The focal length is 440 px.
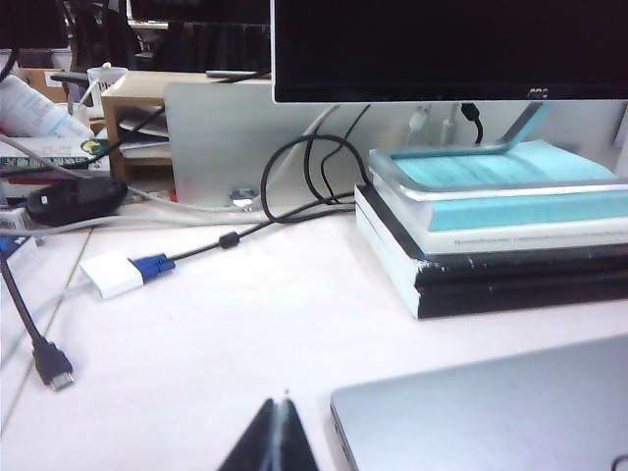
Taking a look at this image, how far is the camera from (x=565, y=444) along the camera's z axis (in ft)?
0.93

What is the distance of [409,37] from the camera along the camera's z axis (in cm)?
38.6

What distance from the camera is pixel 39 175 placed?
0.56m

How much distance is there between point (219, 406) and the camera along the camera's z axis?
0.32m

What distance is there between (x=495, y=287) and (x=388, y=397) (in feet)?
0.57

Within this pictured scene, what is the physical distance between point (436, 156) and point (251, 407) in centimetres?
35.7

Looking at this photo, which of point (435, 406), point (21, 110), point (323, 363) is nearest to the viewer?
point (435, 406)

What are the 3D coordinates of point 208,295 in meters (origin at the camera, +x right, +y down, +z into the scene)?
(-0.111, 0.058, 0.435)

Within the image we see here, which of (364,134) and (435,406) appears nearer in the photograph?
(435,406)

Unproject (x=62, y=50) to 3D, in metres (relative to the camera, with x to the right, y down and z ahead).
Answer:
(-0.337, -0.242, 0.580)

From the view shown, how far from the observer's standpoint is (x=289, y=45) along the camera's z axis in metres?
0.37

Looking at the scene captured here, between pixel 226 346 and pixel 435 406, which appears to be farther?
pixel 226 346

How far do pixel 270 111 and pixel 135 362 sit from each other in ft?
1.09

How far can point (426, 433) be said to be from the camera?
28.5 cm

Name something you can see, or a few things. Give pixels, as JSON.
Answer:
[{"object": "blue-plugged cable", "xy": [152, 266]}]

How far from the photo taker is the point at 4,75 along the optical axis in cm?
57.0

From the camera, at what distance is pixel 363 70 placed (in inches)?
15.39

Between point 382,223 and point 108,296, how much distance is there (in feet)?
0.93
